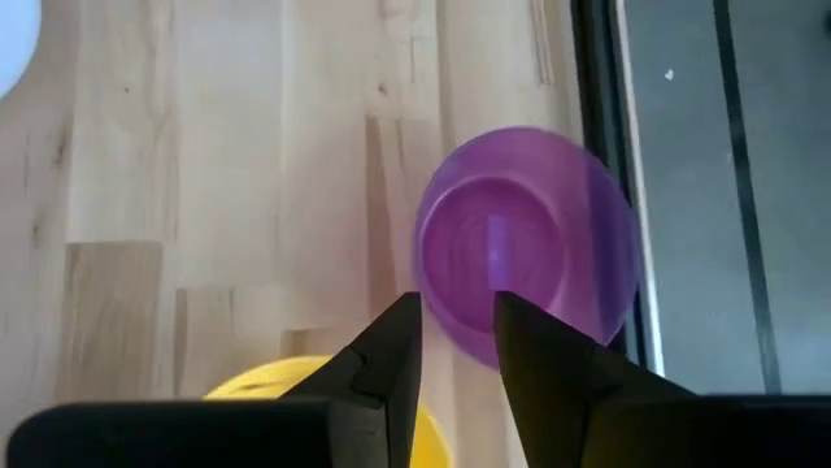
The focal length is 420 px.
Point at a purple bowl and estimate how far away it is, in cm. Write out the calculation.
Pixel: (526, 247)
Endpoints: (416, 267), (631, 218)
Apparent size = sqrt((631 - 416)^2 + (267 - 218)^2) = 221 px
True size: about 13.1 cm
Distance = focal length * true size / apparent size = 420 * 13.1 / 221 = 24.9 cm
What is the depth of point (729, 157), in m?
1.440
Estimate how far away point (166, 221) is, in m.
0.197
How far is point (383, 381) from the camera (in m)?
0.062
